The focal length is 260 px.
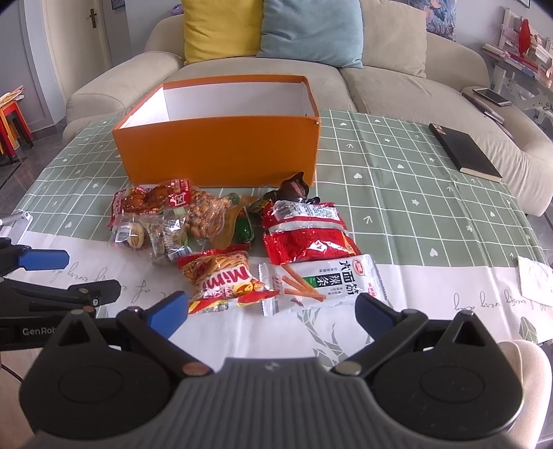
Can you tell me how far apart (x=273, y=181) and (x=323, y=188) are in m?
0.078

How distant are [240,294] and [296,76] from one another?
41.7cm

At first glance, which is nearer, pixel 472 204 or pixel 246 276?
pixel 246 276

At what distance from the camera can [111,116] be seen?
26.48 inches

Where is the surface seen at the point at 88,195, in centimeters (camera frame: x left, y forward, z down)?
(33.8, 38.4, -7.0)

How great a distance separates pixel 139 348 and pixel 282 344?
0.631 feet

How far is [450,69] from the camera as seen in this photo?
927 millimetres

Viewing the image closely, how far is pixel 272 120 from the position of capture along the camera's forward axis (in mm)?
298

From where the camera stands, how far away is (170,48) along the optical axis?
1.000 m

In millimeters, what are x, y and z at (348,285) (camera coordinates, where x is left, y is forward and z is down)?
(-82, 270, 56)

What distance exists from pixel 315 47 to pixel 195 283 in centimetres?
102.7

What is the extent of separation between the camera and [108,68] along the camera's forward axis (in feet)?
6.610

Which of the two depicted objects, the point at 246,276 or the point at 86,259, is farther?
the point at 86,259

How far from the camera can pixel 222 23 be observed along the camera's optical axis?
855mm

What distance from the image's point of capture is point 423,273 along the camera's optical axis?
0.288m

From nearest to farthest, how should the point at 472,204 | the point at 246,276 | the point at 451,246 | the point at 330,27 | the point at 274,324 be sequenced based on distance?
1. the point at 246,276
2. the point at 274,324
3. the point at 451,246
4. the point at 472,204
5. the point at 330,27

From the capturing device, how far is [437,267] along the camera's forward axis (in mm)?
293

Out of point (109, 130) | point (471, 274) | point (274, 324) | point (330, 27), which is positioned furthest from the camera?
point (330, 27)

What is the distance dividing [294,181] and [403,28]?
1129 millimetres

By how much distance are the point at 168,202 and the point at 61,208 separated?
0.865 ft

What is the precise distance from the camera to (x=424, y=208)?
1.187ft

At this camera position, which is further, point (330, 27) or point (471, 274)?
point (330, 27)

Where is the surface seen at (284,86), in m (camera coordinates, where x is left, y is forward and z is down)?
(-0.023, 0.448, -0.286)
